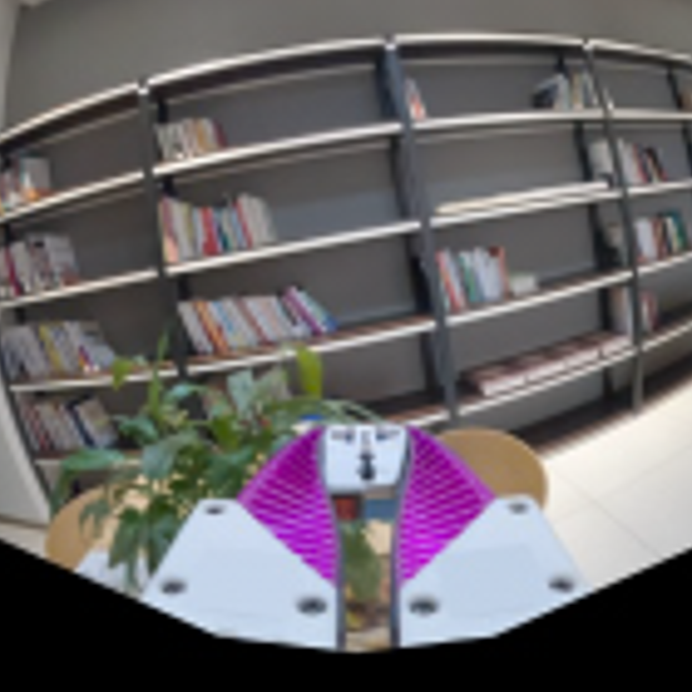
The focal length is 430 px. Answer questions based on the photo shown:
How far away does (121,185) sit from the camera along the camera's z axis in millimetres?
1530

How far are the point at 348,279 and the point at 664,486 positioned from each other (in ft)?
5.728

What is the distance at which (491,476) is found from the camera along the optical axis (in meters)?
0.921

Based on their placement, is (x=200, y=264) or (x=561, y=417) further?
(x=561, y=417)

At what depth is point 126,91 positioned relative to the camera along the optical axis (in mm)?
1433

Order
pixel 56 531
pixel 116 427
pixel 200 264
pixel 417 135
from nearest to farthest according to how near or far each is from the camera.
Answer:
pixel 56 531
pixel 200 264
pixel 417 135
pixel 116 427

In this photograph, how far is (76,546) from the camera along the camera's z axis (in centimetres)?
70.9

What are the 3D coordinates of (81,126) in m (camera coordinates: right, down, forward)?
(-1.349, -1.018, 1.652)

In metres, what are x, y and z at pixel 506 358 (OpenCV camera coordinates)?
(0.813, 0.086, 2.109)

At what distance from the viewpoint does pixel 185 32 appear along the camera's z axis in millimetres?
1667

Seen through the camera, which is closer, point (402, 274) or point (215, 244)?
point (215, 244)

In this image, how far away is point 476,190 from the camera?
1943 mm

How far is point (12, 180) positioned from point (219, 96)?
3.820ft

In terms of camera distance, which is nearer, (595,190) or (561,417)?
(595,190)

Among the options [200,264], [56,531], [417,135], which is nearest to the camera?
[56,531]

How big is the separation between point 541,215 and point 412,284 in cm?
78.8

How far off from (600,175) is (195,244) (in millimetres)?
2048

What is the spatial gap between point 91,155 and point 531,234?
7.490 ft

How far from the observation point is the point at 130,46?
165.1 cm

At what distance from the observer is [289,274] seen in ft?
6.429

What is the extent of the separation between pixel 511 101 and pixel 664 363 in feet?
6.384

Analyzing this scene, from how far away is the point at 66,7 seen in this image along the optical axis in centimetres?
152.2

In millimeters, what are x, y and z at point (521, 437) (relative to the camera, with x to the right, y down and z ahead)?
(911, 516, 2130)
